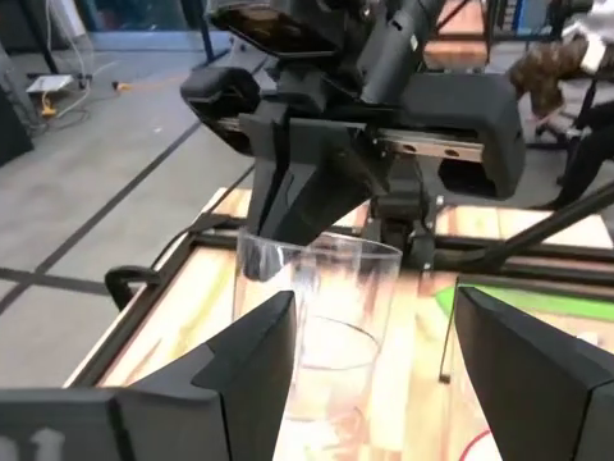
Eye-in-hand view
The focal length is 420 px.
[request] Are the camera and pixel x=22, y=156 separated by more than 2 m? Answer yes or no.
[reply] Yes
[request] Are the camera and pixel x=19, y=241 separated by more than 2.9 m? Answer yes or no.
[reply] No
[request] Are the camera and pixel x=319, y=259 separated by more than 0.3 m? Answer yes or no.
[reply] No
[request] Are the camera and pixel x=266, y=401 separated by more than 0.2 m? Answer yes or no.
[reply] No
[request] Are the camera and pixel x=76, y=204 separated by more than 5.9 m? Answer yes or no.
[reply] No
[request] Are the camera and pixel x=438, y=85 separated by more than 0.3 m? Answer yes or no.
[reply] No
